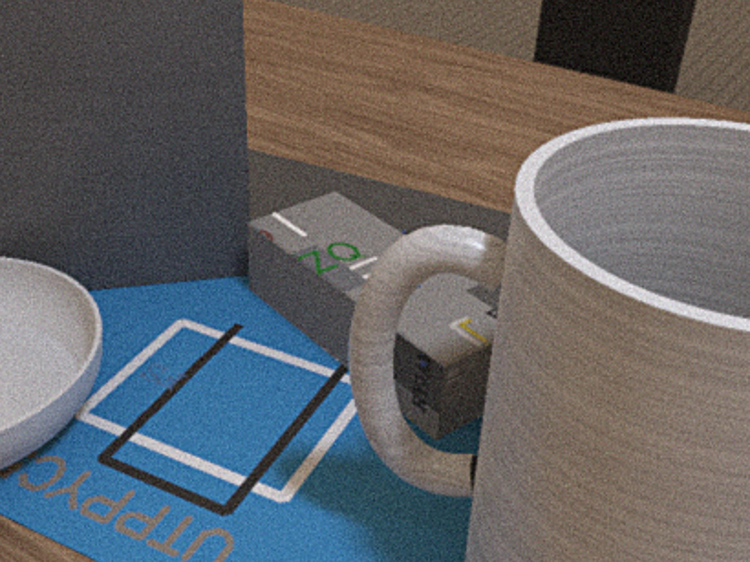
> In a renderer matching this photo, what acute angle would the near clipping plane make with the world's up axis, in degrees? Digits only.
33
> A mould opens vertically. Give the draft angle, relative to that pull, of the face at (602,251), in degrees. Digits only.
0
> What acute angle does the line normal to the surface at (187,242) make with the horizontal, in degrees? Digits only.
0
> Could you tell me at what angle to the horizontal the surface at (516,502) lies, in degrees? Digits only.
89
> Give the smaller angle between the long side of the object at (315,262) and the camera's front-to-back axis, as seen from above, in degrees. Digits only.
42
